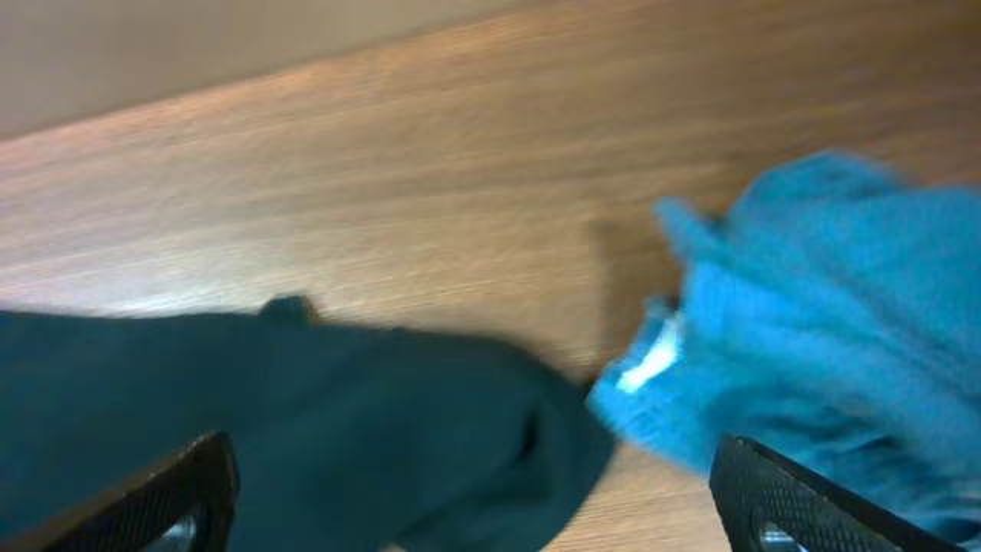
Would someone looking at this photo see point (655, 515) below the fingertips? yes
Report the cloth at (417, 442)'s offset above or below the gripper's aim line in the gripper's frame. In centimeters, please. 12 cm down
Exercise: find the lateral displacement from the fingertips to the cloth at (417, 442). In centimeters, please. 4 cm left
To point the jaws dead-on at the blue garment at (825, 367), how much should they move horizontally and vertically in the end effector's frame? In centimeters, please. 14 cm right / 4 cm down
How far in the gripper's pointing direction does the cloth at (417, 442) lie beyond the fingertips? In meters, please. 0.13 m
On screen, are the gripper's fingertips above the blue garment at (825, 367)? no
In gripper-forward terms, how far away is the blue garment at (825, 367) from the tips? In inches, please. 4 in
